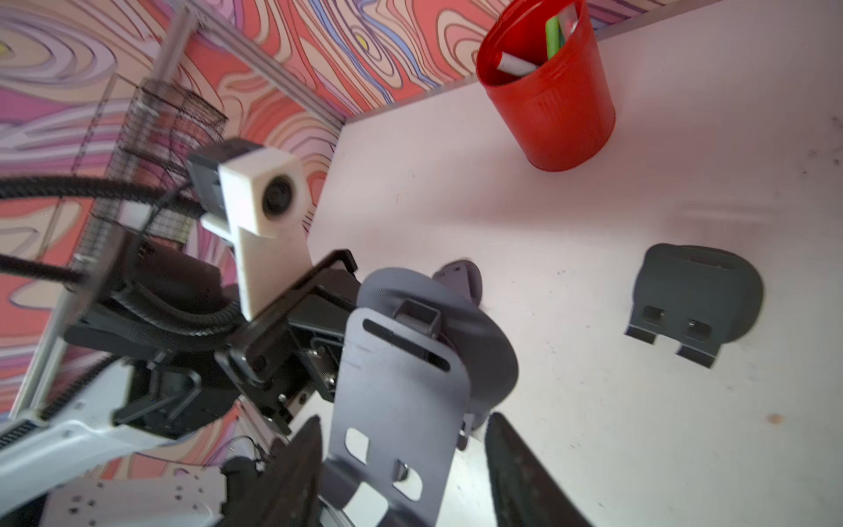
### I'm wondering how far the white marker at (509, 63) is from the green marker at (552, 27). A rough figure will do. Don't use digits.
five centimetres

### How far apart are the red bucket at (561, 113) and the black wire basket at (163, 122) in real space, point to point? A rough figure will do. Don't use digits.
seventy-one centimetres

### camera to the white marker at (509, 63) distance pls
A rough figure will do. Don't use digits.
thirty-two centimetres

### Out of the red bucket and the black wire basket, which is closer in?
the red bucket

